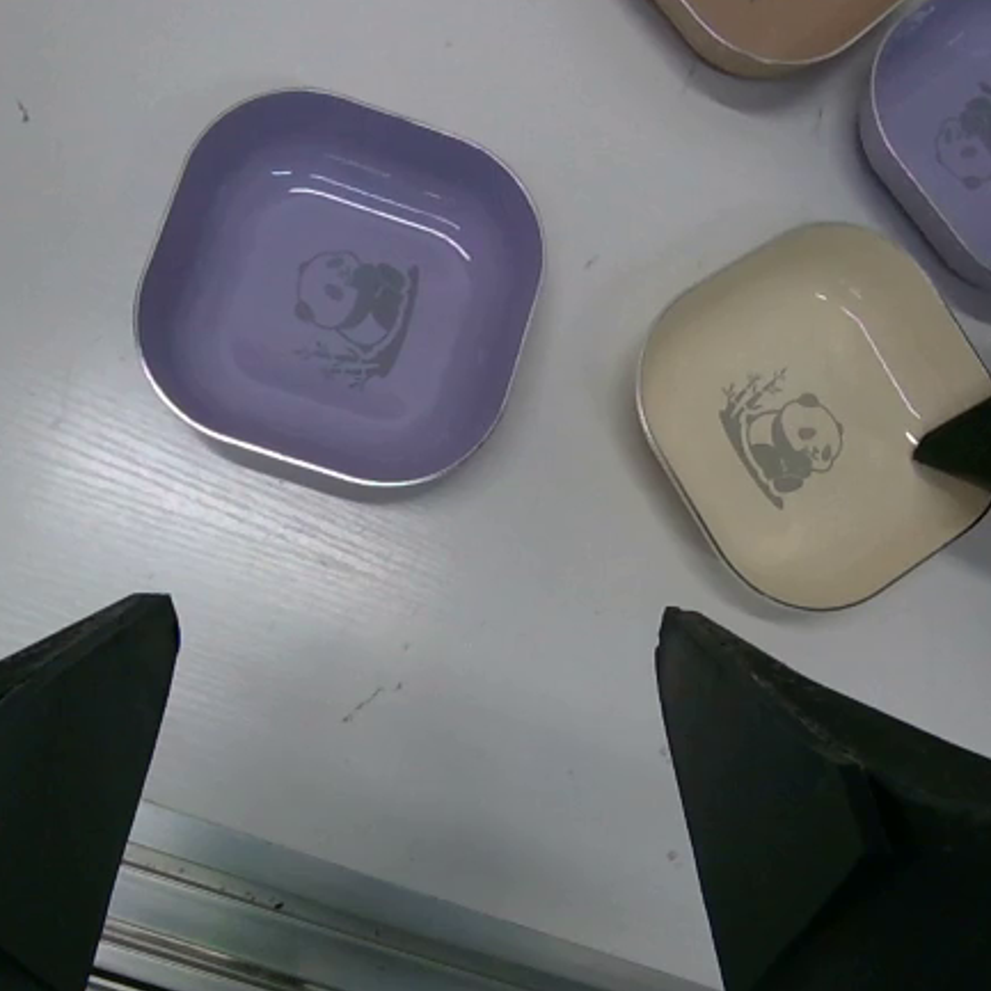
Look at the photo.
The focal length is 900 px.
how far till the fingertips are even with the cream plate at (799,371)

Around 22.0 cm to go.

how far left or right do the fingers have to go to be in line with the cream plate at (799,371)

It's 15.9 cm to the right.

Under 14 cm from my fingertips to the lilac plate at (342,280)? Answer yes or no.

no

